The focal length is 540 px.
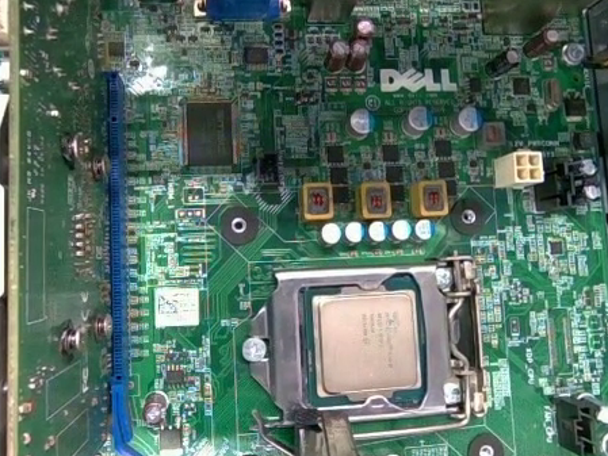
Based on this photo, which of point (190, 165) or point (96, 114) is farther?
point (190, 165)

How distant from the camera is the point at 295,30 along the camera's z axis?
6.79 inches

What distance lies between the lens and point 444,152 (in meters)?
0.176

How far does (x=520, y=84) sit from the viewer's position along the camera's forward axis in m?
0.182

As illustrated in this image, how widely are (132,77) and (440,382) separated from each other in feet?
0.441

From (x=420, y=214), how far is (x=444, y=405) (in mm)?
59

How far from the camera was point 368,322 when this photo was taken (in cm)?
16.3

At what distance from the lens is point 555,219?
182 mm

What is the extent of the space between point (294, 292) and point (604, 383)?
0.355 ft

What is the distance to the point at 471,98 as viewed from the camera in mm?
180

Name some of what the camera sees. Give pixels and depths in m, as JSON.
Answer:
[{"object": "green motherboard", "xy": [301, 102], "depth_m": 0.171}, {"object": "small flat square silver-topped cpu", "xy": [368, 343], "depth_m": 0.163}]

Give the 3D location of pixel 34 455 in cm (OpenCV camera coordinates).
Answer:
(-4.7, 3.9, 9.2)

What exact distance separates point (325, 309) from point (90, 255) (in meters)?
0.070

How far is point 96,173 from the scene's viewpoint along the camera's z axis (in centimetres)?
13.4

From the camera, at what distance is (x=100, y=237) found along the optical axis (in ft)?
0.456

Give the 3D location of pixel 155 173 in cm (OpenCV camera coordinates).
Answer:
(-4.6, -1.7, 16.3)

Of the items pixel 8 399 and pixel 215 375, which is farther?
pixel 215 375
